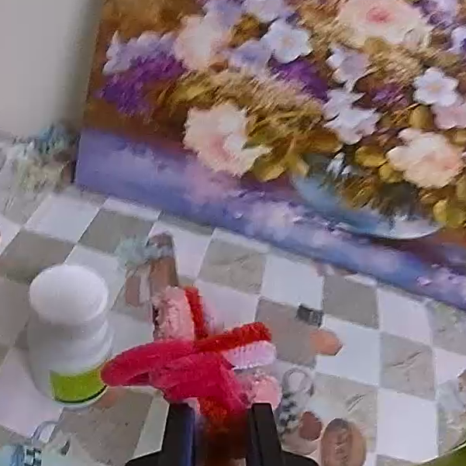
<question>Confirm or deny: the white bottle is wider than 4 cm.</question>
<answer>Yes</answer>
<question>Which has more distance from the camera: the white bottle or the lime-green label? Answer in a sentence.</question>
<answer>Comparing how far the lime-green label and the white bottle are from the camera, the farther is the lime-green label.</answer>
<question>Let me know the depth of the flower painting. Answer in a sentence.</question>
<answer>Seen from the camera, the flower painting lies at a depth of 40.4 cm.</answer>
